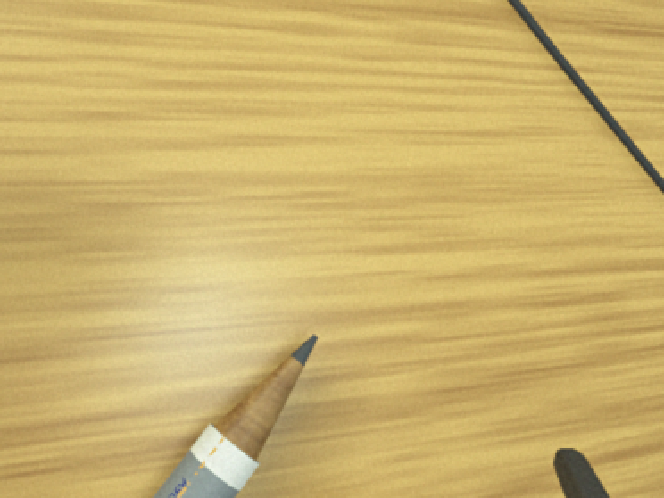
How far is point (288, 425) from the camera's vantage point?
0.625ft

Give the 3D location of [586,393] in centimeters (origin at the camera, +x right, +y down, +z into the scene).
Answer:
(9.7, 5.5, 22.8)

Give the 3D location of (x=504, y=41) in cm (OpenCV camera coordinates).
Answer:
(6.8, -8.2, 23.1)

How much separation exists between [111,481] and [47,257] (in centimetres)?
6.7

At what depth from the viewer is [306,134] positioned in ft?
0.66

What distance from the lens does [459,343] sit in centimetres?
21.3

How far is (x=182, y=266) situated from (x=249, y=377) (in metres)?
0.04

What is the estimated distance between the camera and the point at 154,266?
181 millimetres

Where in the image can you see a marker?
[207,477]

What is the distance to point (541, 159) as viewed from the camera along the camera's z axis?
0.23m

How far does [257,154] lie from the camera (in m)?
0.19

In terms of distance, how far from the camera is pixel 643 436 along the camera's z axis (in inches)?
9.27

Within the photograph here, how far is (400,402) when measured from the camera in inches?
8.01
